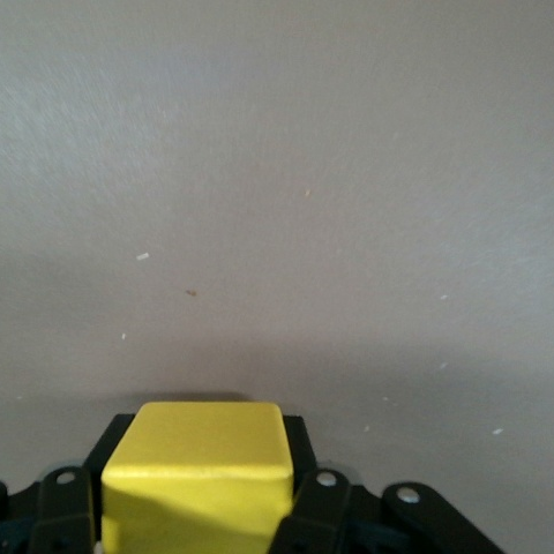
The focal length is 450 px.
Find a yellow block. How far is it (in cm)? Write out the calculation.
Location: (197, 476)
Endpoints: (102, 477), (292, 477)
Apparent size = 292 - 102 = 190 px
Actual size ~ 4.9 cm
Distance = focal length * actual size / apparent size = 450 * 4.9 / 190 = 11.6 cm
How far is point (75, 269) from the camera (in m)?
0.172
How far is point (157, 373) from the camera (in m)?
0.175
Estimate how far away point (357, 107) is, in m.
0.169
